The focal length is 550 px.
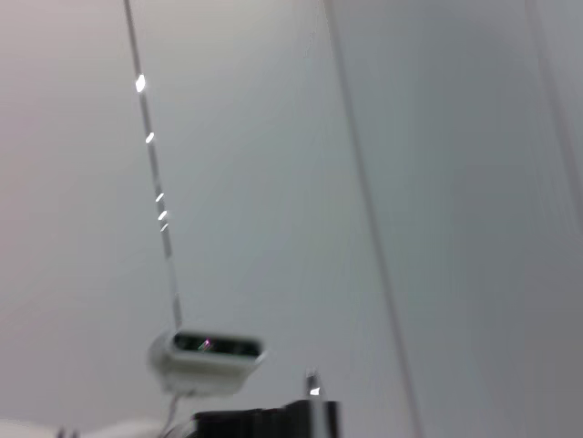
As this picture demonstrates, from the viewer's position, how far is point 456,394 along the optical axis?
2.678 feet

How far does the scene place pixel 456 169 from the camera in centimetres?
75.4

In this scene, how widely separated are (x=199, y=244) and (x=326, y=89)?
35.8cm

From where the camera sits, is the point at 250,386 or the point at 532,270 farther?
the point at 250,386

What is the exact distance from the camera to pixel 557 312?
62.0 centimetres

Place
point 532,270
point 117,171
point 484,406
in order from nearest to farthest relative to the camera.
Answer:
point 532,270, point 484,406, point 117,171

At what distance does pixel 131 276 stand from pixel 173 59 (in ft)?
1.225

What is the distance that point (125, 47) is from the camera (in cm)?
92.9

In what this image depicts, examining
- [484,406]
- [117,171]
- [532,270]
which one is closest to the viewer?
[532,270]

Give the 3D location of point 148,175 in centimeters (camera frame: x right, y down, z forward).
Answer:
(-24.4, -7.3, 90.1)

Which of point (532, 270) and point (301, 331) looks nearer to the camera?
point (532, 270)

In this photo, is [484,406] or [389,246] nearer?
[484,406]

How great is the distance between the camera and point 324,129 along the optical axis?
98.1cm

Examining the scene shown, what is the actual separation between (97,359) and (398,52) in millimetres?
640

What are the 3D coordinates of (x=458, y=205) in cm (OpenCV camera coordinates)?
(22.1, -2.0, 76.0)

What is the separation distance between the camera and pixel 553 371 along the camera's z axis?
2.093 feet

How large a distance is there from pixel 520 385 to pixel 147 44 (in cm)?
77.3

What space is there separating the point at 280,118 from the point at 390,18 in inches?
9.68

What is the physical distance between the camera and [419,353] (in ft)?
2.946

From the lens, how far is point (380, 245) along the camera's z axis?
0.968 metres

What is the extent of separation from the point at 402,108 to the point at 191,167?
355mm

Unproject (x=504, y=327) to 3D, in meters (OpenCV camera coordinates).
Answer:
(0.261, 0.135, 0.704)

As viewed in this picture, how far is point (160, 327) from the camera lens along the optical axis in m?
0.852
